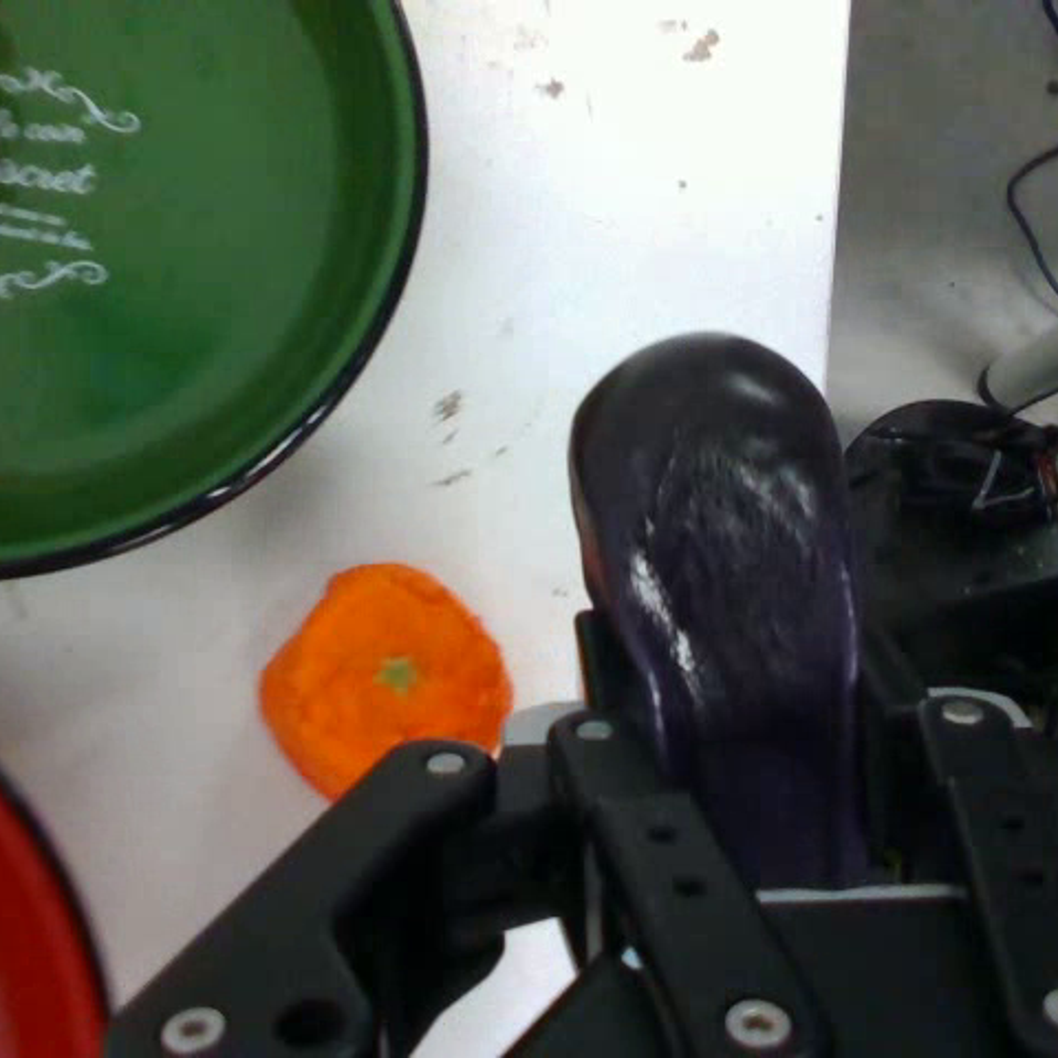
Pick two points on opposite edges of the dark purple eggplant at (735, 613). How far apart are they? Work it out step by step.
Physical size ≈ 3.2 cm
Endpoints: (609, 623), (853, 604)
Size in pixels = √((853 - 609)² + (623 - 604)²) = 245 px
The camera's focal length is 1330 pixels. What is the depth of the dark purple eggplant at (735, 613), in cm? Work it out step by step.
Depth = focal length · physical size / size in pixels = 1330 · 3.2 / 245 = 17.4 cm
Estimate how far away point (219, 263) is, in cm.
35.0
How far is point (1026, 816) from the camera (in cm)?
12.2
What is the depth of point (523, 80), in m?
0.379
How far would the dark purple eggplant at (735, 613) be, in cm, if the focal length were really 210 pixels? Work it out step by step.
Depth = focal length · physical size / size in pixels = 210 · 3.2 / 245 = 2.7 cm
